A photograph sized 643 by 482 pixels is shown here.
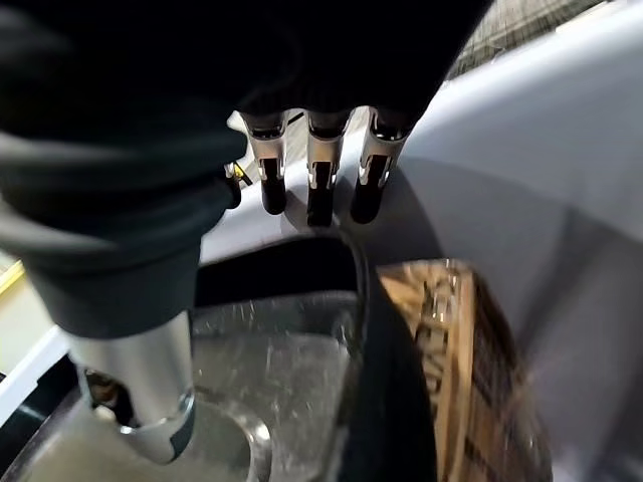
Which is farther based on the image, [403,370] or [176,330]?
[403,370]

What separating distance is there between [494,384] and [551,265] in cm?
6.8

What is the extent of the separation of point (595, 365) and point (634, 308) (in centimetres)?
4.0

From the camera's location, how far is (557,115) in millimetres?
131

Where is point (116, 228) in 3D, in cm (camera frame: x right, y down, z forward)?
(-3.0, -0.4, 5.1)

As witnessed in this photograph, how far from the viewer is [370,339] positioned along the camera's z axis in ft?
0.30

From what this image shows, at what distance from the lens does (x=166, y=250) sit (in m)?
0.06

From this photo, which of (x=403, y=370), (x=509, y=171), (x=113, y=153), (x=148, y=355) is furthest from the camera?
(x=509, y=171)

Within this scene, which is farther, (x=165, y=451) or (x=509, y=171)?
(x=509, y=171)

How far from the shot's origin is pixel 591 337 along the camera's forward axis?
0.549 ft

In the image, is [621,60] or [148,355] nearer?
[148,355]

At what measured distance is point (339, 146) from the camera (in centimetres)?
13.9

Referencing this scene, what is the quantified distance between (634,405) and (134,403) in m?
0.24

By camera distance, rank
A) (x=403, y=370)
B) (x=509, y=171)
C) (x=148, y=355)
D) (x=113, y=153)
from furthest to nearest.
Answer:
(x=509, y=171) > (x=403, y=370) > (x=148, y=355) > (x=113, y=153)

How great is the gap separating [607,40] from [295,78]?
127mm

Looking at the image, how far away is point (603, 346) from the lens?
16.6 centimetres

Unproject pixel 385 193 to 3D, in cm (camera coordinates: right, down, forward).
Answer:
(4.4, -3.5, 17.7)

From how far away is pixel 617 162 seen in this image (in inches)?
5.12

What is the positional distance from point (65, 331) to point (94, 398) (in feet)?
0.06

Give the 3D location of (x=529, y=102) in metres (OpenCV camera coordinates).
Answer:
(0.094, -0.064, 0.133)

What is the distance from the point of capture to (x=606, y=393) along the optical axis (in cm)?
17.4

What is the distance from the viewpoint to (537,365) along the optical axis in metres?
0.19

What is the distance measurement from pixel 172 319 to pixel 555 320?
0.20 metres
